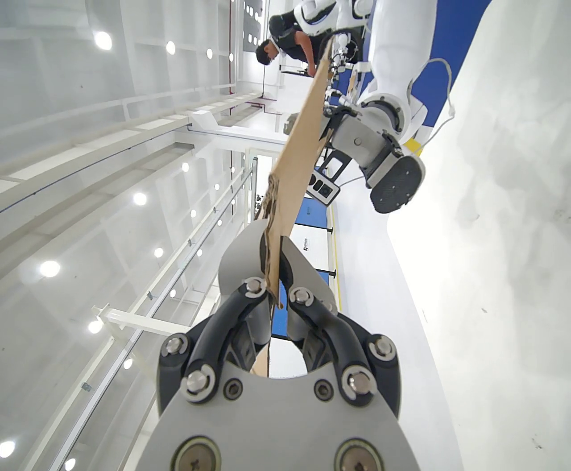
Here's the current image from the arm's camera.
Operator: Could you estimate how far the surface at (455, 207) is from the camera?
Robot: About 41.9 centimeters.
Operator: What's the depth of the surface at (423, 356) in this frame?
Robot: 135.0 centimeters, roughly.
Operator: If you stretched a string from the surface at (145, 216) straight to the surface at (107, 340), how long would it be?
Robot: About 237.2 centimeters apart.
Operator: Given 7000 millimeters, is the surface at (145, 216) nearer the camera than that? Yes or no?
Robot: Yes.
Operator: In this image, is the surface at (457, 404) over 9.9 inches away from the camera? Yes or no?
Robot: Yes.
